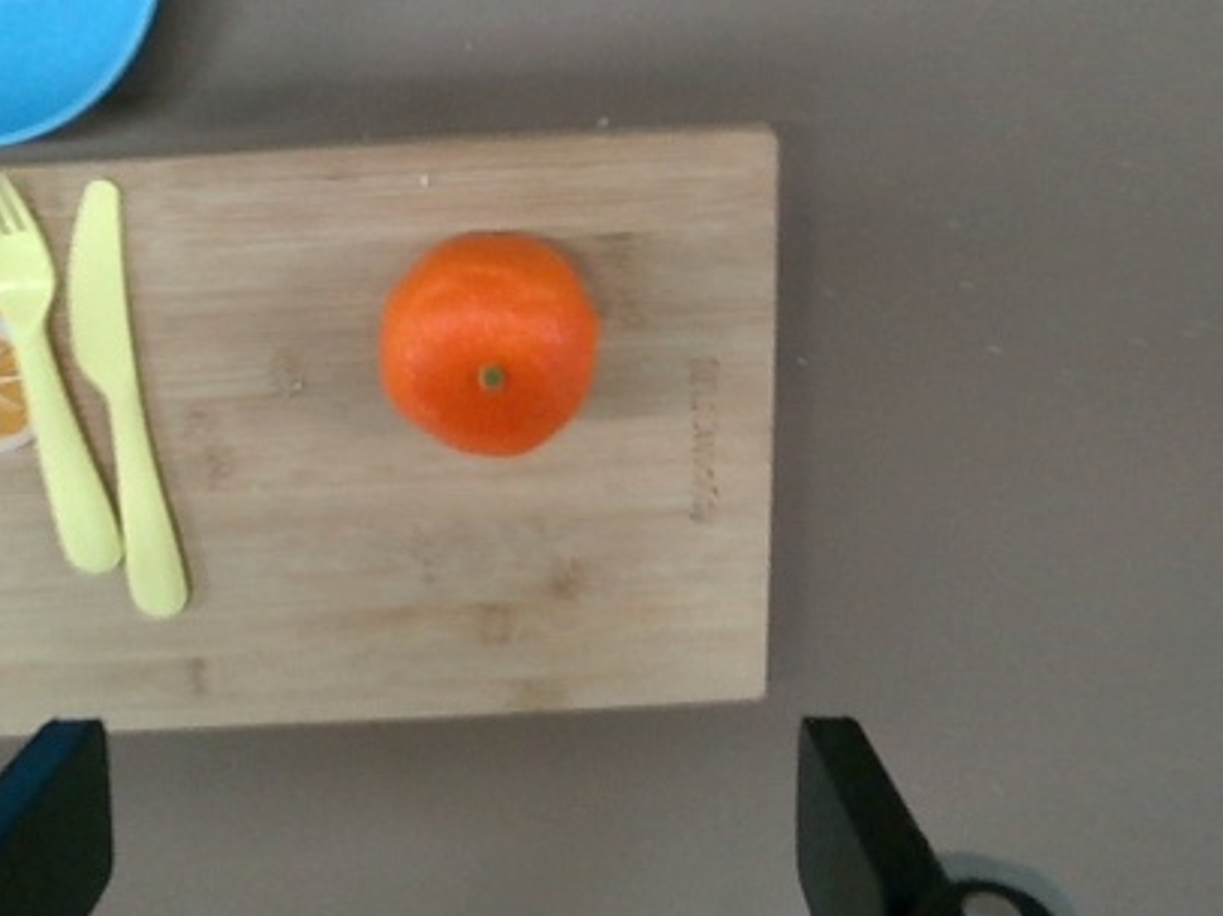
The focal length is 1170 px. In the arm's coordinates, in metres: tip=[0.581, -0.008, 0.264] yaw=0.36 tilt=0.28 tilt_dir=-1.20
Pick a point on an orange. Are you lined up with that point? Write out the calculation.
Orange: at (492, 326)
Where the gripper would land: (494, 207)
Gap right in the image ~ 0.001 m
Gap up in the image ~ -0.021 m
Image right, in the arm's axes = (cos(yaw), sin(yaw)) = (cos(0.36), sin(0.36)) = (0.936, 0.352)
Image up, in the arm's axes = (-sin(yaw), cos(yaw)) = (-0.352, 0.936)
Move = gap right * image right + gap up * image up = 0.001 * (0.936, 0.352) + (-0.021) * (-0.352, 0.936) = (0.008, -0.019) m
Target = tip + move = (0.581, -0.008) + (0.008, -0.019) = (0.589, -0.027) m
Length of the move = sqrt(0.008**2 + (-0.019)**2) = 0.021 m
Lined up (within 0.02 m)? 0.021 >= 0.02, so no
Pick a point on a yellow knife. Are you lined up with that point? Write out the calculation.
Yellow knife: at (94, 272)
Where the gripper would land: (494, 207)
Gap right in the image ~ -0.142 m
Gap up in the image ~ -0.018 m
Image right, in the arm's axes = (cos(yaw), sin(yaw)) = (cos(0.36), sin(0.36)) = (0.936, 0.352)
Image up, in the arm's axes = (-sin(yaw), cos(yaw)) = (-0.352, 0.936)
Move = gap right * image right + gap up * image up = -0.142 * (0.936, 0.352) + (-0.018) * (-0.352, 0.936) = (-0.127, -0.067) m
Target = tip + move = (0.581, -0.008) + (-0.127, -0.067) = (0.454, -0.075) m
Length of the move = sqrt((-0.127)**2 + (-0.067)**2) = 0.144 m
Lined up (within 0.02 m)? 0.144 >= 0.02, so no
